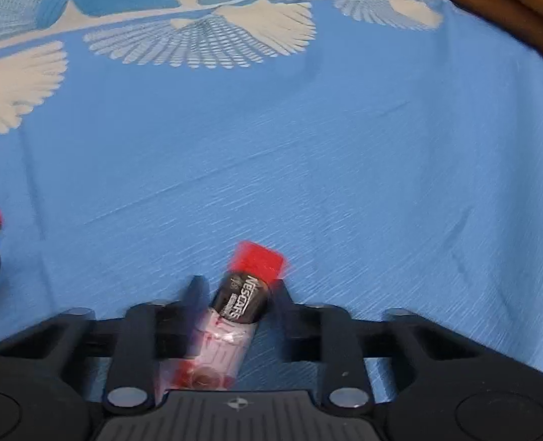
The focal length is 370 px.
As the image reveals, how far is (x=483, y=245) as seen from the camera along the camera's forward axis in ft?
0.625

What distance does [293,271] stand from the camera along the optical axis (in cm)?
17.5

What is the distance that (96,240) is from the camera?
175mm

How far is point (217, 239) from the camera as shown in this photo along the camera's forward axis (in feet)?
0.602

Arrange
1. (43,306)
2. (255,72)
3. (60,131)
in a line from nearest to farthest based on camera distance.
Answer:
(43,306) < (60,131) < (255,72)

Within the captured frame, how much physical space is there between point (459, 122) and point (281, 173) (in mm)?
173

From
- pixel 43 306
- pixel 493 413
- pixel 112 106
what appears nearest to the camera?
pixel 493 413

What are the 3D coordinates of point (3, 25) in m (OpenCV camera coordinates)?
(-0.275, -0.201, 0.278)

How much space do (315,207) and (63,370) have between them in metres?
0.160

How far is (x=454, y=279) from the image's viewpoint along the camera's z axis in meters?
0.176

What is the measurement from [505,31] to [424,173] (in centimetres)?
55.9

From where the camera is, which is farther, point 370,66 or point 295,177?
point 370,66

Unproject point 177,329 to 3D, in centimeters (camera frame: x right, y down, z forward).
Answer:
(-2.4, 2.8, 9.2)

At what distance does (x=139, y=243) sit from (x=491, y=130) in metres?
0.286

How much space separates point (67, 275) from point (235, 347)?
0.092 meters

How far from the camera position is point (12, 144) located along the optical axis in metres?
0.219

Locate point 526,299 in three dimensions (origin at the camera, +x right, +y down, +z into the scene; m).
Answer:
(0.136, 0.043, 0.163)

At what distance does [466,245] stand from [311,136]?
0.401ft

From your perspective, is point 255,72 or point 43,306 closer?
point 43,306

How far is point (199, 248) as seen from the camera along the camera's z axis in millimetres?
179

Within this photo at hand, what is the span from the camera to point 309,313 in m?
0.103

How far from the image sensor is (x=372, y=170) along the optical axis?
0.228 m

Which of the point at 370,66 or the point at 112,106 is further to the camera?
the point at 370,66
